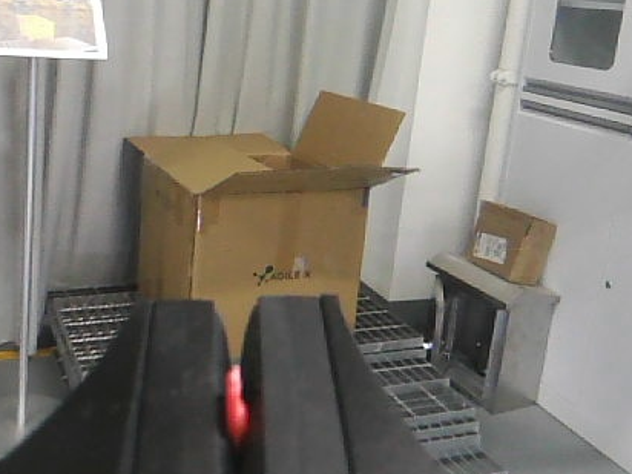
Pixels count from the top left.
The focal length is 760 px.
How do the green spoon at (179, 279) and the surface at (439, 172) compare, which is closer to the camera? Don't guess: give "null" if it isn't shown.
null
Range to the surface at (82, 166) (meters)?
2.25
Let me know the depth of the surface at (401, 375). Use meters.
2.13
cardboard box visible? Return a boolean.
True
Give the pixel coordinates of a sign stand. Don't guess: give "null" if it isn't shown.
(34, 9)
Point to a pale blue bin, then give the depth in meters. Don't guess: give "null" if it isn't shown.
null
